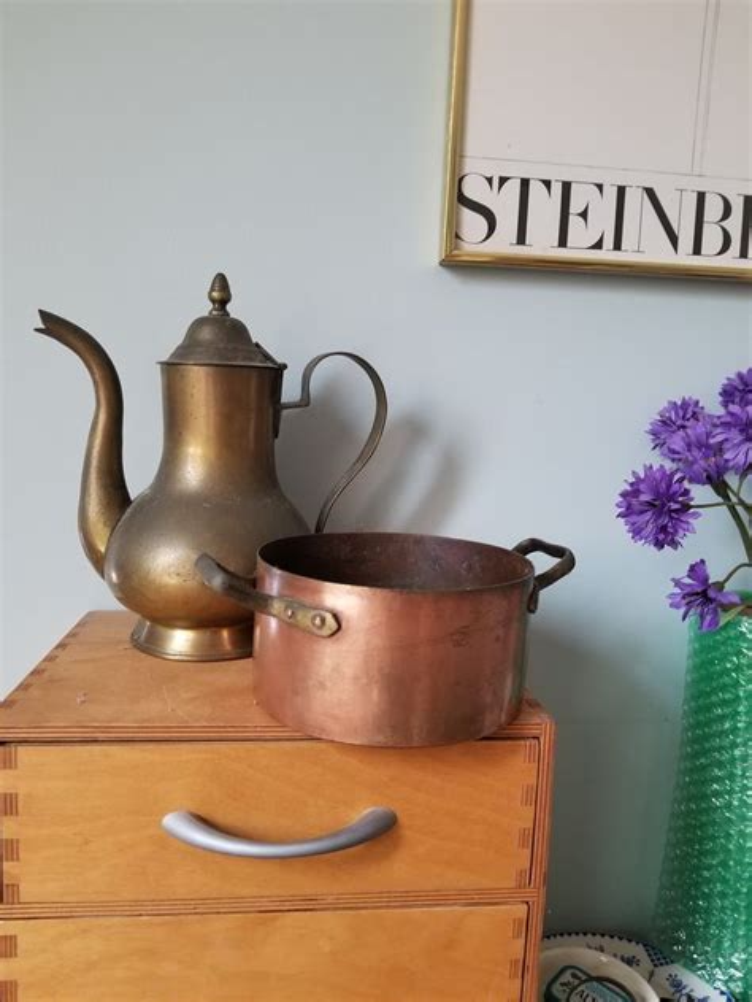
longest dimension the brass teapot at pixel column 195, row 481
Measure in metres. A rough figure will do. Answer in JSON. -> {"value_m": 0.28}
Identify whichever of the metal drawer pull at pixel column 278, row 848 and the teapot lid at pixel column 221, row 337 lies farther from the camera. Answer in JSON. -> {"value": "teapot lid"}
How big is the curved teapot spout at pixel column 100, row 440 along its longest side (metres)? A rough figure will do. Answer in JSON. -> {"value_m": 0.19}
